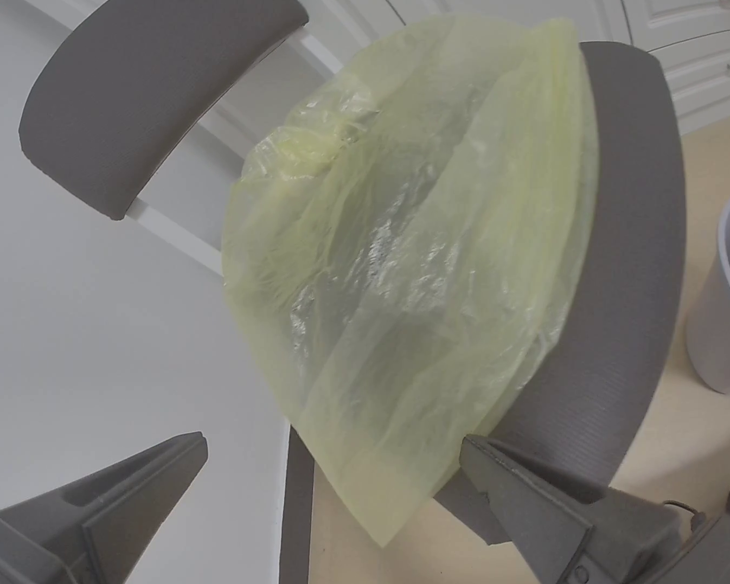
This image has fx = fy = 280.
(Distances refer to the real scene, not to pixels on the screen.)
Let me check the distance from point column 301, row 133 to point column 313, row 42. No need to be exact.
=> It's about 200 mm.
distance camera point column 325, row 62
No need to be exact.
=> Point column 325, row 62 sits about 344 mm away.
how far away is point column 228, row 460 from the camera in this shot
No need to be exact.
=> 471 mm, roughly.
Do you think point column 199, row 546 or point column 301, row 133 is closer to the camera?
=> Point column 301, row 133 is nearer the lens.
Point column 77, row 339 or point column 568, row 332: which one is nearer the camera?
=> Point column 568, row 332 sits closer.
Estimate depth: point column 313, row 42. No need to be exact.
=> Depth: 325 mm.
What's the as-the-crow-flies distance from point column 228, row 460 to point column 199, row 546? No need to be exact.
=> Straight line: 181 mm.
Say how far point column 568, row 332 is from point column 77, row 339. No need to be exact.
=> Around 604 mm, point to point.
